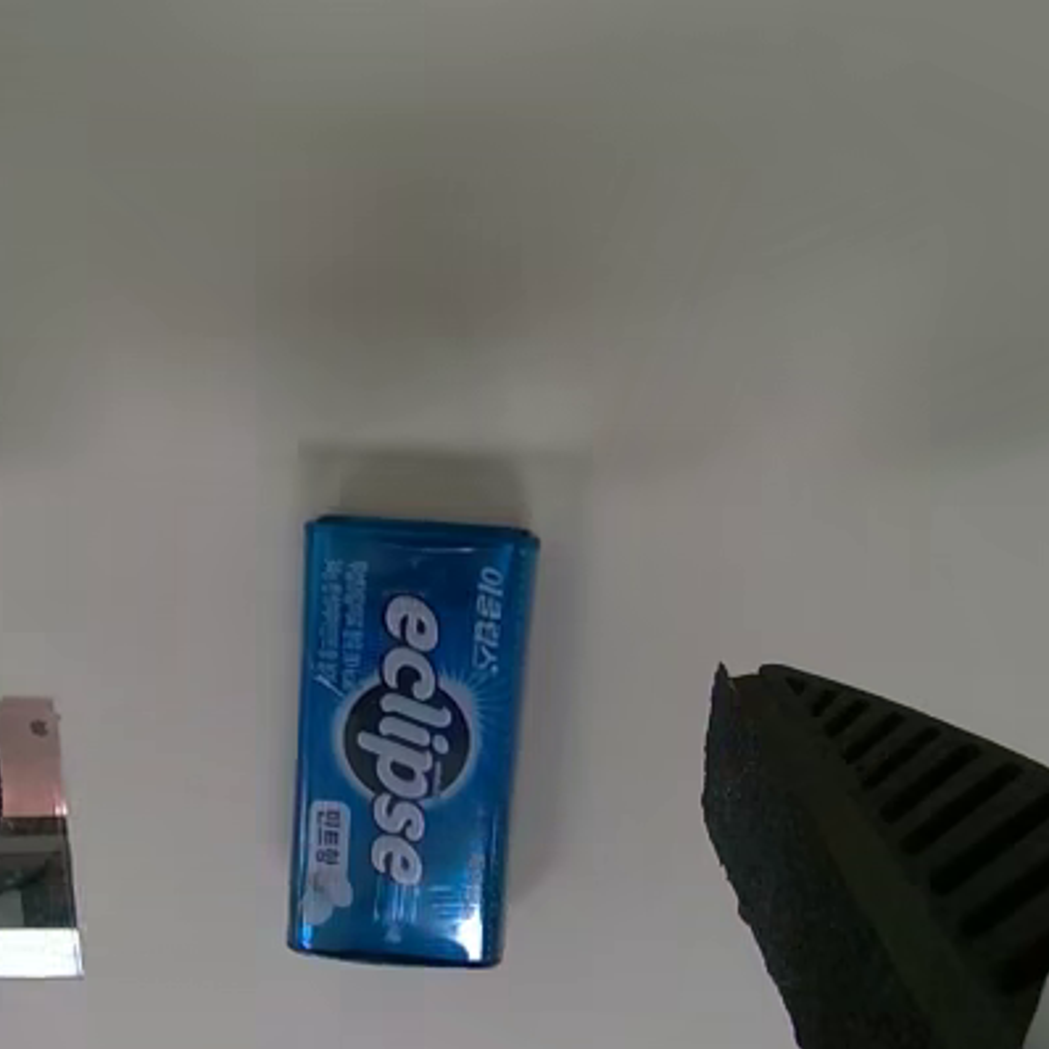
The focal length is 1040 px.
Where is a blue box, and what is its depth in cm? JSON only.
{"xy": [415, 620], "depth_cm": 17.6}
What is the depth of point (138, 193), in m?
0.184
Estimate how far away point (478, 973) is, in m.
0.210
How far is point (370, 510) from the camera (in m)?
0.193
